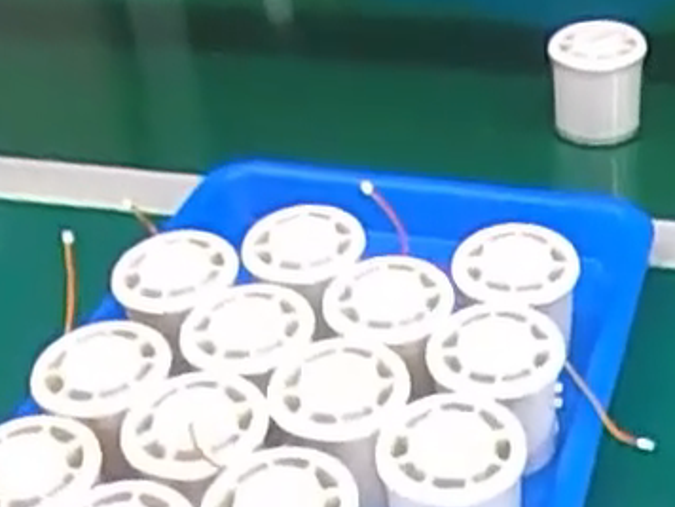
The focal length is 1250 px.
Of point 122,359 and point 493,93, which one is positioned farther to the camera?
point 493,93

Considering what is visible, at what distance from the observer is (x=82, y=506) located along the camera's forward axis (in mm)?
476

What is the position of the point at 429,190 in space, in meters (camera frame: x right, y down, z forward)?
(0.050, -0.033, 0.663)

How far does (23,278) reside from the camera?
74.3 cm

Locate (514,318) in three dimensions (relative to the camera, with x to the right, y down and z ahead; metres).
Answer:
(0.076, 0.028, 0.529)

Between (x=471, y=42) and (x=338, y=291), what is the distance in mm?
487

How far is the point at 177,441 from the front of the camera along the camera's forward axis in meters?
0.49

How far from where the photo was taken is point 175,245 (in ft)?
1.97

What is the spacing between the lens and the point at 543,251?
0.56 m

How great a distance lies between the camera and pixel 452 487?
455mm

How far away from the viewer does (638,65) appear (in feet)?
2.30

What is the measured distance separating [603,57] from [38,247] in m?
0.35

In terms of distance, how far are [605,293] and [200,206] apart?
0.23m

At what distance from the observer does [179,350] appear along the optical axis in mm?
543

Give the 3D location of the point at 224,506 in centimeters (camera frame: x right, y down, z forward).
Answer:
(-4.0, 9.2, 46.3)

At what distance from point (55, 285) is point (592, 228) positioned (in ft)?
1.02

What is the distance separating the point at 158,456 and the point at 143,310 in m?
0.10

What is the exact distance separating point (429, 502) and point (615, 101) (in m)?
0.34

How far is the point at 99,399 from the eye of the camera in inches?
20.53
